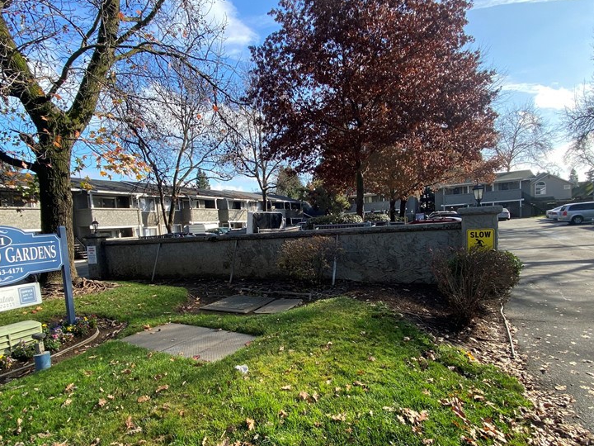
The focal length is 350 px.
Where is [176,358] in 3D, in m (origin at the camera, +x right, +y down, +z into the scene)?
(-1.61, 1.82, 4.46)

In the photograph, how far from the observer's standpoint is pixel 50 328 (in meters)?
5.82

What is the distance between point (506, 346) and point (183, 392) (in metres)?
4.49

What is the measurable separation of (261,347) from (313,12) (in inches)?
537

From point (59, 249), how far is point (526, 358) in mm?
7419

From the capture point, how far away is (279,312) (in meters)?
6.46

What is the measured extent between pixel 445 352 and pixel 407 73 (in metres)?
10.8

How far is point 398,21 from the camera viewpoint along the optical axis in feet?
41.8

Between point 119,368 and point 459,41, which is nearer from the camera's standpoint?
point 119,368

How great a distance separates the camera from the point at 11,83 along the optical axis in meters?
5.87

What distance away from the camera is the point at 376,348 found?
14.5 ft

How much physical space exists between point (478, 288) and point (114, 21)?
363 inches

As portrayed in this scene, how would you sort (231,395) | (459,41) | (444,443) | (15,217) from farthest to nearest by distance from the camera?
(15,217) > (459,41) > (231,395) > (444,443)

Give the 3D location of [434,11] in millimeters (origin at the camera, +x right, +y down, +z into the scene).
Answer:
(5042, -7690, 13537)

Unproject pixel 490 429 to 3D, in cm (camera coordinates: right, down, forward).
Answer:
(166, 178, 289)

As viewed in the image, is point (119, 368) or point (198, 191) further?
point (198, 191)

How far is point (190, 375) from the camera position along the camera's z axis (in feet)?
12.5

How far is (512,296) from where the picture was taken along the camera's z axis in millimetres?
7685

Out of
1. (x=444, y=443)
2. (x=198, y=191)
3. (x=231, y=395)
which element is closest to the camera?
(x=444, y=443)

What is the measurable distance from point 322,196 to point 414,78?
36786mm

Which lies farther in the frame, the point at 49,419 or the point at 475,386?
the point at 475,386

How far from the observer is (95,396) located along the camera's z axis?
344cm

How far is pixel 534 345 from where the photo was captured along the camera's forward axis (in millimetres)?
5020
